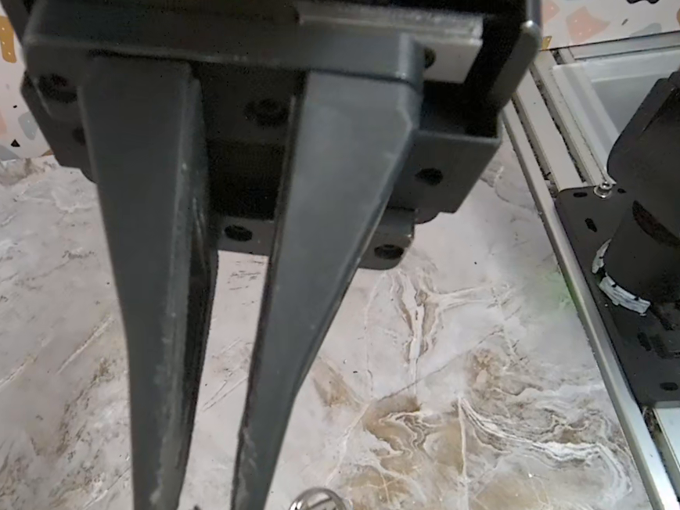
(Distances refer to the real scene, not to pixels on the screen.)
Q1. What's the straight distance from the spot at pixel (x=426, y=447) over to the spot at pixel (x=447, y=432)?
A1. about 2 cm

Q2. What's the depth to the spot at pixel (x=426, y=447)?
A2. about 37 cm

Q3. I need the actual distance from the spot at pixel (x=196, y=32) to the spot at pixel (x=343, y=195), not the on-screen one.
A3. about 4 cm

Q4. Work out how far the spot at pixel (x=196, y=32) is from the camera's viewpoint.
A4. about 10 cm

